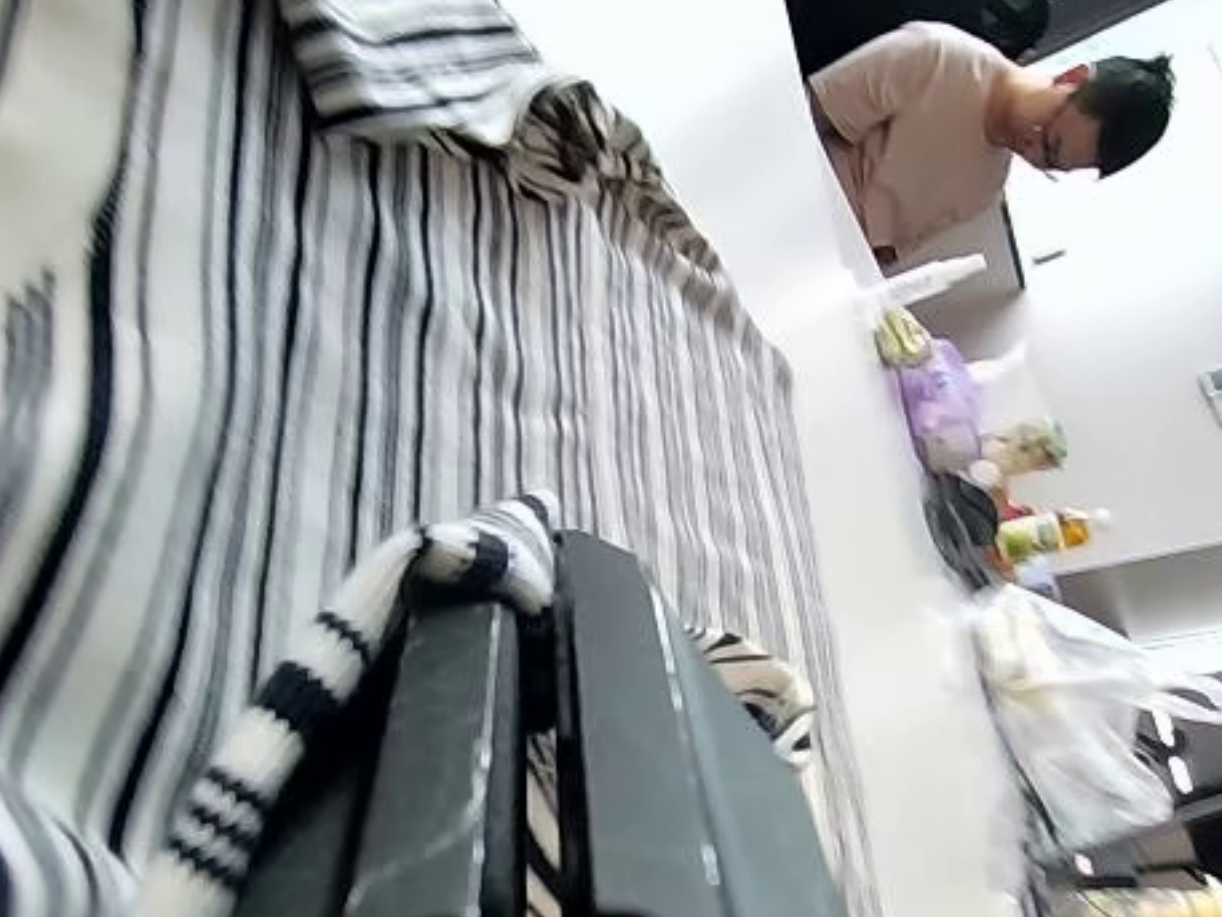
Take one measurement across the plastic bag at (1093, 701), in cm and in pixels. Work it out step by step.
Physical size ≈ 18.8 cm
Edges: (1045, 802), (1124, 639)
Apparent size = √((1124 − 1045)² + (802 − 639)²) = 181 px
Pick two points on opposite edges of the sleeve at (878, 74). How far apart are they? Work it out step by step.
Physical size ≈ 13.7 cm
Edges: (861, 46), (898, 108)
Apparent size = √((898 − 861)² + (108 − 46)²) = 72 px
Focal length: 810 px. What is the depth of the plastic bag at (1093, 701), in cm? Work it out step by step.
Distance = focal length × physical size ÷ apparent size = 810 × 18.8 ÷ 181 = 84.1 cm
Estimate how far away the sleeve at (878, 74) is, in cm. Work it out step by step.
Distance = focal length × physical size ÷ apparent size = 810 × 13.7 ÷ 72 = 154.1 cm
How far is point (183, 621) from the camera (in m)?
0.122
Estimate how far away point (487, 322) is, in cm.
21.2
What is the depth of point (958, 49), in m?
1.480
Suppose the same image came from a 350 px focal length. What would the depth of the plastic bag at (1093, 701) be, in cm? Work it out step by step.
Distance = focal length × physical size ÷ apparent size = 350 × 18.8 ÷ 181 = 36.4 cm
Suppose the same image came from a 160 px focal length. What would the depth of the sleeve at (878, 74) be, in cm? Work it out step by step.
Distance = focal length × physical size ÷ apparent size = 160 × 13.7 ÷ 72 = 30.4 cm
